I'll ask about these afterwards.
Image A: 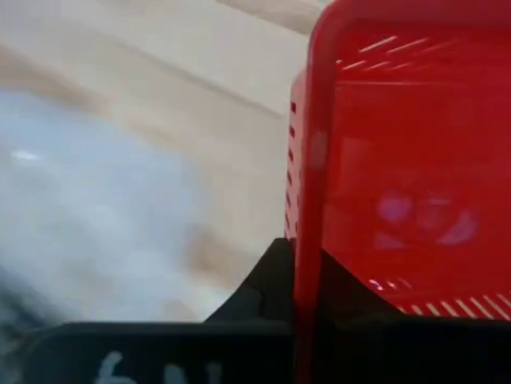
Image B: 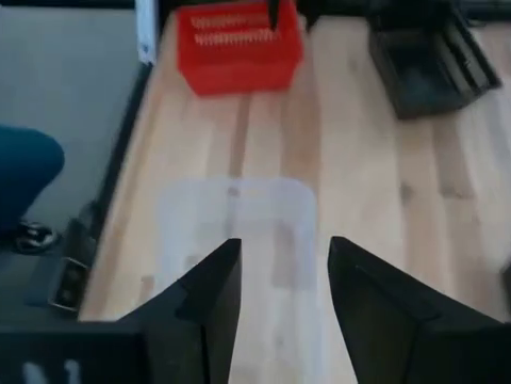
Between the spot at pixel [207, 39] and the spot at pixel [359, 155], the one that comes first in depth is the spot at pixel [359, 155].
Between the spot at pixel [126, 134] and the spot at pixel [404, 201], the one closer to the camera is the spot at pixel [404, 201].
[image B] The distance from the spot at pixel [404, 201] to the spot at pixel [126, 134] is 13.9 in.
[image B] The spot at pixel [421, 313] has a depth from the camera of 2.4 in.
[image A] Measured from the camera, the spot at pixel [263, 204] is 9.3 in away.
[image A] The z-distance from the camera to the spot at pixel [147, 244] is 11.6 in.
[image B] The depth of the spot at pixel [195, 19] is 19.3 in.
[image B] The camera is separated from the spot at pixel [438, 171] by 15.8 in.
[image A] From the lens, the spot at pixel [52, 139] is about 12.4 in away.
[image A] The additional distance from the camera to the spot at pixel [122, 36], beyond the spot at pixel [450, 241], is 3.3 in.
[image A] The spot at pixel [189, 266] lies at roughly 11.0 in from the camera.
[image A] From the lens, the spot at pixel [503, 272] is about 6.8 in away.
